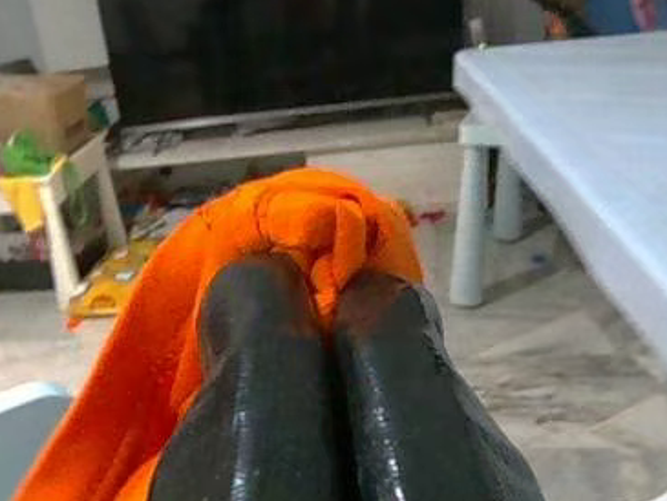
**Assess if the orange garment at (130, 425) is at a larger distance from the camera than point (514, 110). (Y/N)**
N

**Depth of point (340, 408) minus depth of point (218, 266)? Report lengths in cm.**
-2.4

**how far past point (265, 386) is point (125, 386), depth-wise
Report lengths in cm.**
4.5

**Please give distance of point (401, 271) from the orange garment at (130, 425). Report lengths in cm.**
4.8

